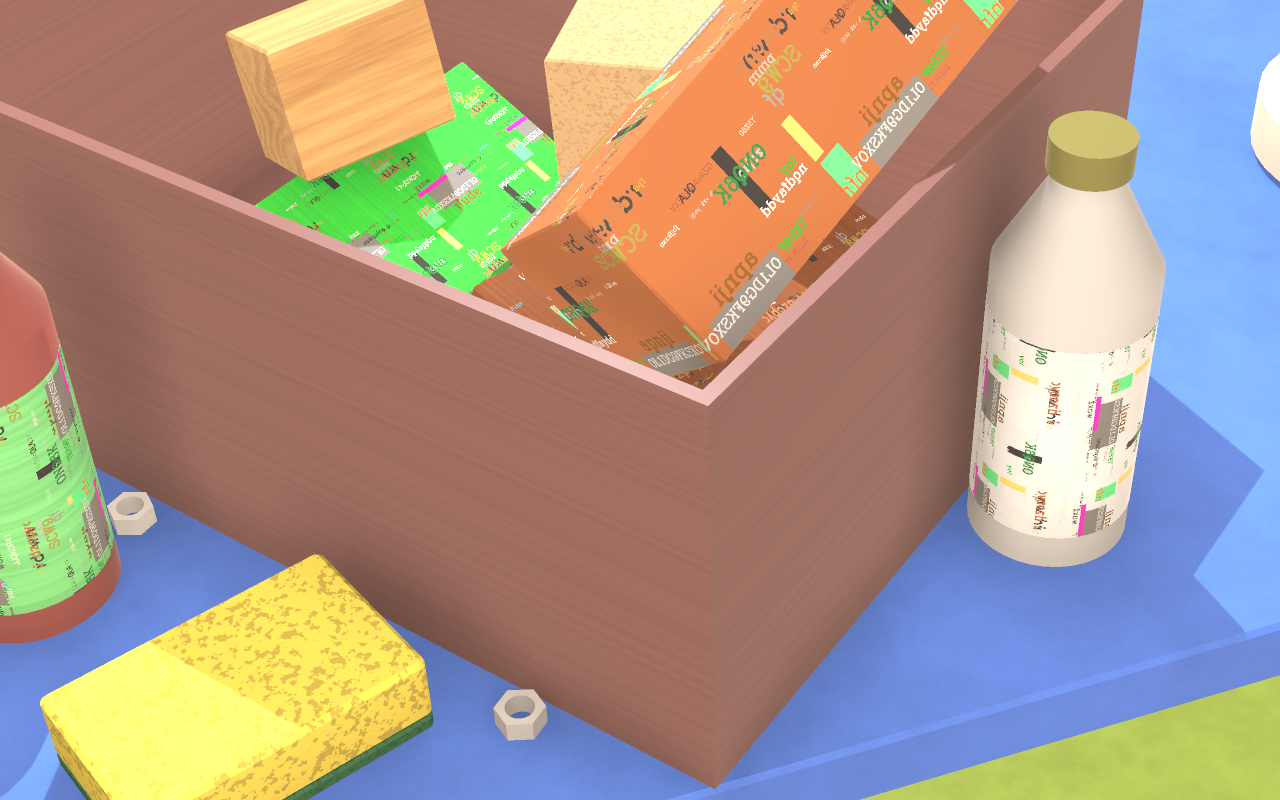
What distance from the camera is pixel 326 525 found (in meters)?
0.74

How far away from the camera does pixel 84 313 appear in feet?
2.48

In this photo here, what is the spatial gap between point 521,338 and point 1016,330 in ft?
0.63

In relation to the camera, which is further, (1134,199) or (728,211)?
(1134,199)

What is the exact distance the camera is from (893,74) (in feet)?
2.15

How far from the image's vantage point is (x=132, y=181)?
27.03 inches

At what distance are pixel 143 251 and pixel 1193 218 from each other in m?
0.49

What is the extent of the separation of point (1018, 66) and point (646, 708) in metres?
0.31

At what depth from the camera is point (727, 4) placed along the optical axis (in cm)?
69.2

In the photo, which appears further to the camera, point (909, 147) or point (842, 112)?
point (909, 147)

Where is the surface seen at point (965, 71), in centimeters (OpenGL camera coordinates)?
(13.4, 13.5, -82.5)

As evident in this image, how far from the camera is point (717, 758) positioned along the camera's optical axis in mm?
674

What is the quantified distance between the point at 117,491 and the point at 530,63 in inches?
11.95

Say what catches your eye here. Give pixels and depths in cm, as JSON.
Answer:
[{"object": "nut", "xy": [131, 506], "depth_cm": 79.8}, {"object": "sponge", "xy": [246, 698], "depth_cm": 67.7}]

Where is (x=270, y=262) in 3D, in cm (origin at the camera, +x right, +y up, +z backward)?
(-12.2, 4.6, -66.4)

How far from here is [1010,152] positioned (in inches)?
27.70

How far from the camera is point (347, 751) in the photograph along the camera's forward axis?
0.69 m

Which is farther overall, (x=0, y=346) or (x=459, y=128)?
(x=459, y=128)
